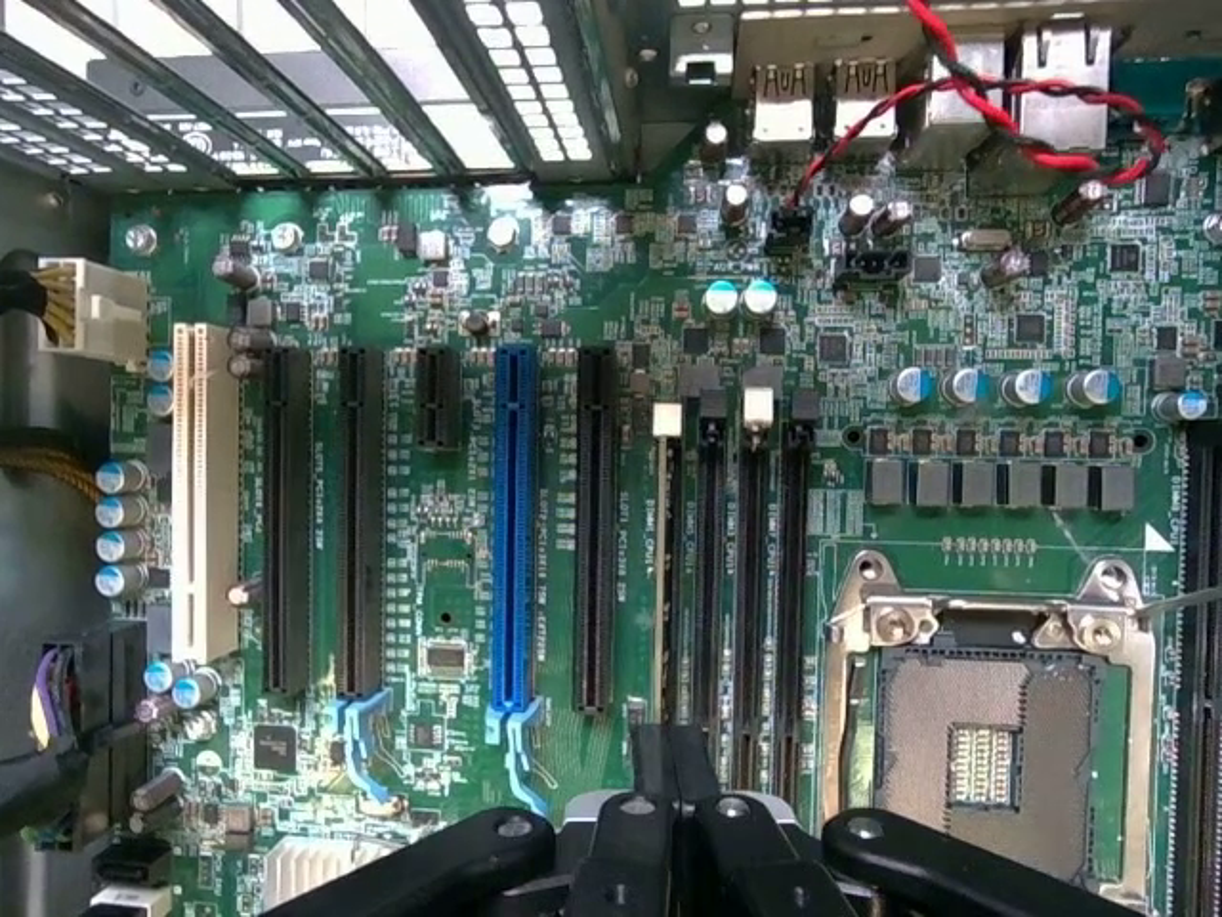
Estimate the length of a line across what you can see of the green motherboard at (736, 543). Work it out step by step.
Physical span: about 22.1 cm
Endpoints: (281, 559), (1181, 528)
Span in pixels = sqrt((1181 - 281)^2 + (559 - 528)^2) = 901 px
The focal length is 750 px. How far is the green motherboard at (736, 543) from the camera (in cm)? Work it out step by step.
Depth = focal length * physical span / span in pixels = 750 * 22.1 / 901 = 18.4 cm
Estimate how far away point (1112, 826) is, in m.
0.18
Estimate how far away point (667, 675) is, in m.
0.19
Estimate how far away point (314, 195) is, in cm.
19.8
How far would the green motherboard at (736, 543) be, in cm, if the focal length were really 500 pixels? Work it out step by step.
Depth = focal length * physical span / span in pixels = 500 * 22.1 / 901 = 12.3 cm
